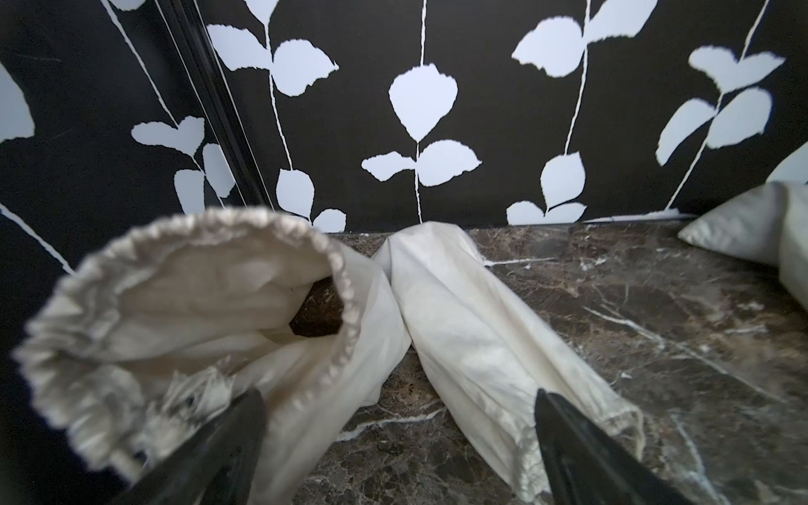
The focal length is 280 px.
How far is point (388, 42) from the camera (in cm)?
38.4
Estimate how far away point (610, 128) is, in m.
0.436
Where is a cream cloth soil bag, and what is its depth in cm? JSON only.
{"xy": [492, 353], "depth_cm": 23.6}
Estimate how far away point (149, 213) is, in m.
0.326
